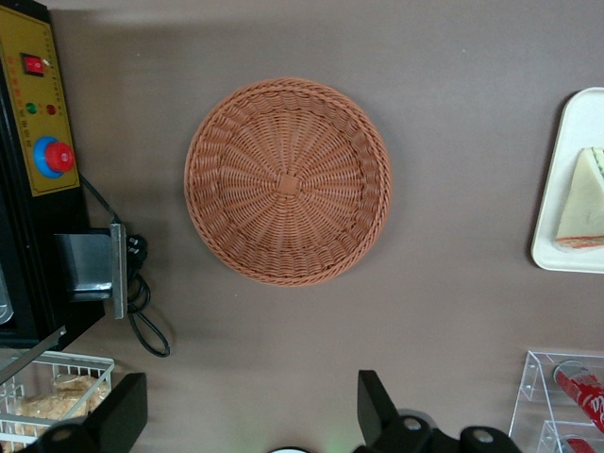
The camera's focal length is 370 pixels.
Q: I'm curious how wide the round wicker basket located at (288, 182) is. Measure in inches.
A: Approx. 11.4 in
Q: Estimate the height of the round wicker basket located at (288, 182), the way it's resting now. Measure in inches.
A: Approx. 2.3 in
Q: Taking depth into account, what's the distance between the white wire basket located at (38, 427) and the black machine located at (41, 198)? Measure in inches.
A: Approx. 14.8 in
